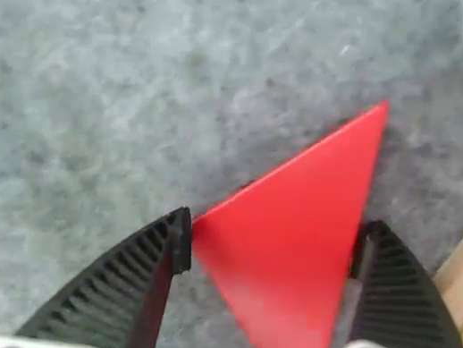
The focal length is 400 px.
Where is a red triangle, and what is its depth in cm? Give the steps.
Position in the image: (273, 246)
Edges: (213, 207), (352, 242)
Apparent span = √((352 - 213)² + (242 - 207)²) = 143 px
Real span ≈ 3.9 cm
Depth = focal length · real span / apparent span = 400 · 3.9 / 143 = 10.9 cm
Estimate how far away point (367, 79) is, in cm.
11.0
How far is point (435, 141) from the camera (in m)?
0.109
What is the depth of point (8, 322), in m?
0.150
